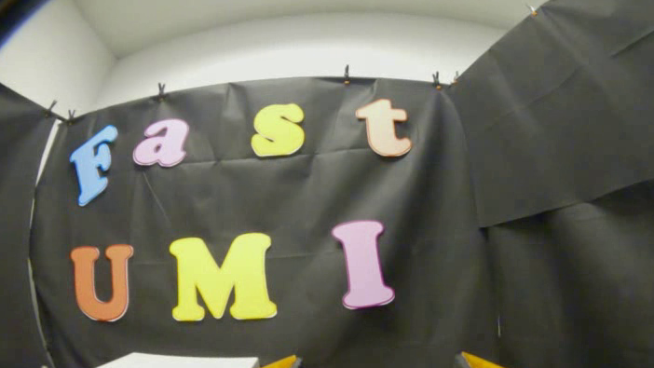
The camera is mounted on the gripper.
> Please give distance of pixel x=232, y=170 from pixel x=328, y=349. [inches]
I get 29.7 in.
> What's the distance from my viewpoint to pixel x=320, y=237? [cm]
The depth is 94.9 cm.
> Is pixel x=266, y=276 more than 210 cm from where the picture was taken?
No.
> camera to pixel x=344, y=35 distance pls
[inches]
65.7 in.
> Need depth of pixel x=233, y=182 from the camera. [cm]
It's roughly 100.7 cm from the lens.
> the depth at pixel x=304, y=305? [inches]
I'd say 33.3 in.
